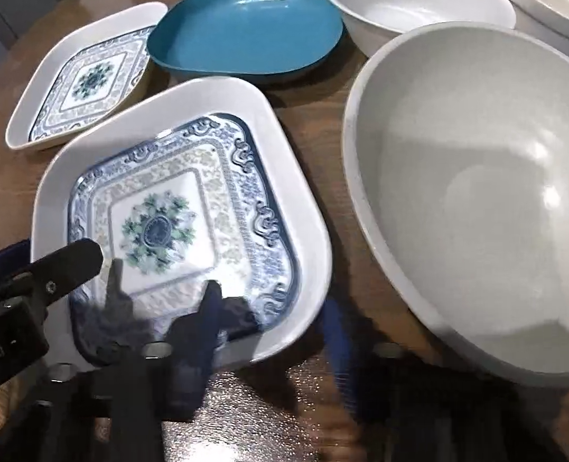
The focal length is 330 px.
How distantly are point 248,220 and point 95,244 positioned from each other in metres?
0.070

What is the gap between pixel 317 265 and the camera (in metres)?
0.115

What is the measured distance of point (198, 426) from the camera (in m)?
0.109

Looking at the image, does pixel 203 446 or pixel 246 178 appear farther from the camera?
pixel 246 178

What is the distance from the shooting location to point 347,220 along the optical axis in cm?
13.2

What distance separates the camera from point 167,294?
0.132 metres

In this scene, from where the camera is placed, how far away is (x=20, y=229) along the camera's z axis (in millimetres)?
162

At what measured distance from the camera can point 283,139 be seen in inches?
5.39

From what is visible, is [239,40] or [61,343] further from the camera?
[239,40]

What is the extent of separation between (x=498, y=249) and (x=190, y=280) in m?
0.131

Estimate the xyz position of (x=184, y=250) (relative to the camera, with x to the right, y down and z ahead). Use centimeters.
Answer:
(-4.4, 0.9, 13.9)

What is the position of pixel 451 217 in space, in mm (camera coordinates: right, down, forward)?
(71, -5, 124)

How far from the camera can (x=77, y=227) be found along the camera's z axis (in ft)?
0.503

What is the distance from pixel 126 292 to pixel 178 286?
0.089ft

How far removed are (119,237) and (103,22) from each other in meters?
0.240

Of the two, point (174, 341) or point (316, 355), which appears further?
point (316, 355)

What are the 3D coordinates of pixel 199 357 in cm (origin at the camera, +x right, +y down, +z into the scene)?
(-2.1, 3.3, 7.8)

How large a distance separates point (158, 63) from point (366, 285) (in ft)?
0.565

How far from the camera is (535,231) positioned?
113mm

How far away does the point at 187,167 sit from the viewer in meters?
0.155

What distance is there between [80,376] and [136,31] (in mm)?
276

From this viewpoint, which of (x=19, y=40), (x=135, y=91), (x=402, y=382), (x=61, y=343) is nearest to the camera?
(x=402, y=382)

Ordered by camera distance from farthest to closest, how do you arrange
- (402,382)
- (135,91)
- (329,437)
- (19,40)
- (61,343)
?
1. (19,40)
2. (135,91)
3. (61,343)
4. (329,437)
5. (402,382)
